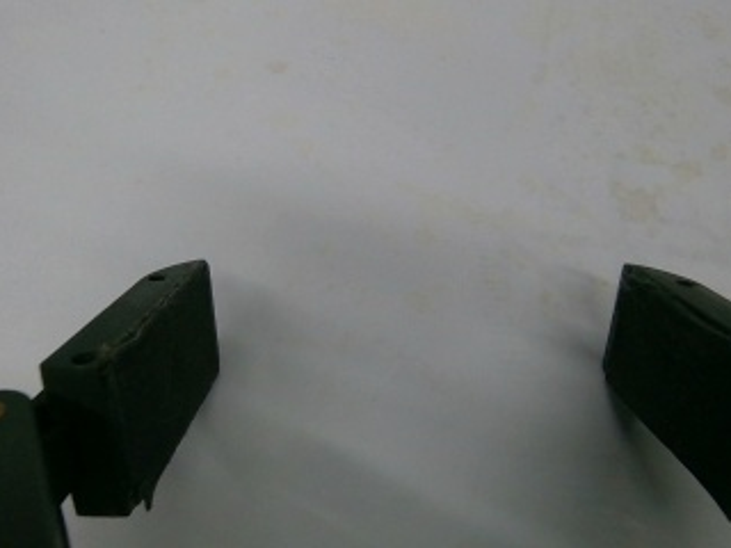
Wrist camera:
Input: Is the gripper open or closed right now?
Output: The gripper is open, with a wide gap between its two fingers.
Input: Is the spot at pixel (549, 138) further away from the camera than the spot at pixel (275, 416)? Answer yes or no.
Output: yes
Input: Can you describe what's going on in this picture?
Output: Two dark gripper fingers reach in from the left and right edges over a pale, whitish-grey surface. The surface has faint yellowish-brown stains, mostly toward the upper right, and soft shadows fall across it. Nothing is being held between the fingers.
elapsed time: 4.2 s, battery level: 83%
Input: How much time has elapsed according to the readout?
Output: The elapsed time is 4.2 s.
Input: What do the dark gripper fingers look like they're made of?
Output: They look like they're made of black plastic, though the photo doesn't make that certain.
